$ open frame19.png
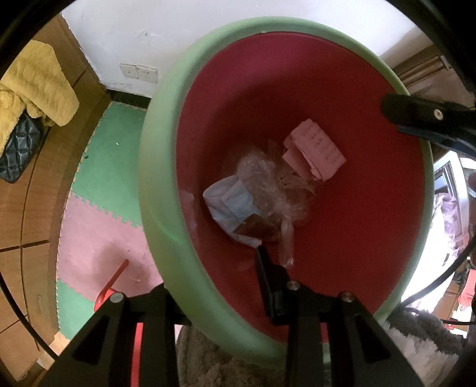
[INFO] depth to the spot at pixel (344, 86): 10.5 centimeters.
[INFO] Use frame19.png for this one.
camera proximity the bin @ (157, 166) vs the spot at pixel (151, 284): The bin @ (157, 166).
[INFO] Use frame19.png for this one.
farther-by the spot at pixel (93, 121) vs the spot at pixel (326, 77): 56.0 centimeters.
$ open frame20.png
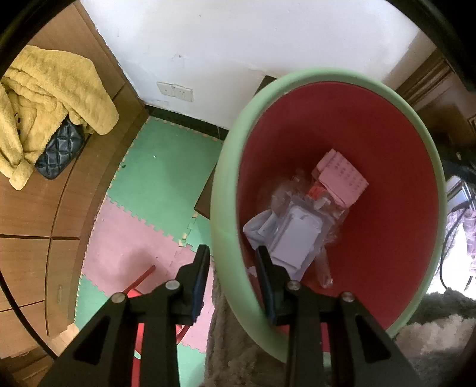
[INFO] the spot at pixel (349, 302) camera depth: 6.3 centimeters.
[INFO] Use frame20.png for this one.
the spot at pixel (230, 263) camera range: 8.6 centimeters.
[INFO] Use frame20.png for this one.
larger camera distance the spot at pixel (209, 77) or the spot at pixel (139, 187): The spot at pixel (139, 187).
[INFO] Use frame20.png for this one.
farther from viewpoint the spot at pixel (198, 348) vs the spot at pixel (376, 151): The spot at pixel (198, 348).
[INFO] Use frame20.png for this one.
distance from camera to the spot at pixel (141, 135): 92.5 centimeters.
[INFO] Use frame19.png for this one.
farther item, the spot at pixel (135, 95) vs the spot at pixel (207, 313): The spot at pixel (135, 95).
